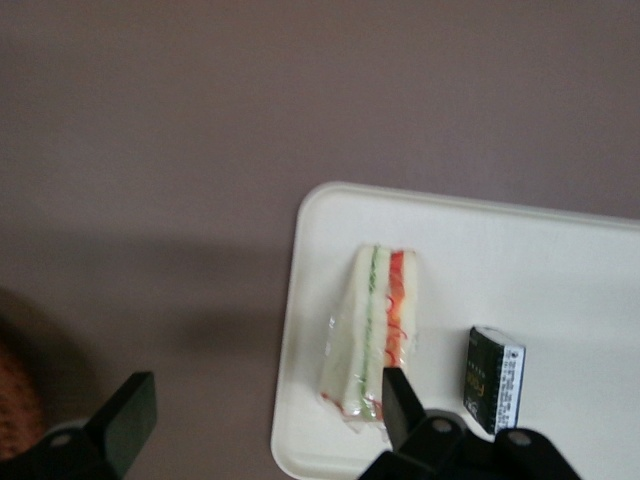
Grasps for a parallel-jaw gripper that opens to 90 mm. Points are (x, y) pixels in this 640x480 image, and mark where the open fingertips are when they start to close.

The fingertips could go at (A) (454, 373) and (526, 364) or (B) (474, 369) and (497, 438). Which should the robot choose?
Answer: A

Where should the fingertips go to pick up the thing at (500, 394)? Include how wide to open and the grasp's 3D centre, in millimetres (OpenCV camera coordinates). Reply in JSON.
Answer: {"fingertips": [[448, 381], [532, 370]], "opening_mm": 69, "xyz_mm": [138, 108, 317]}

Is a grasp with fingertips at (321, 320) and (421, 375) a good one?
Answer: Yes

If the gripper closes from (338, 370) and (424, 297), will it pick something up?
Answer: No

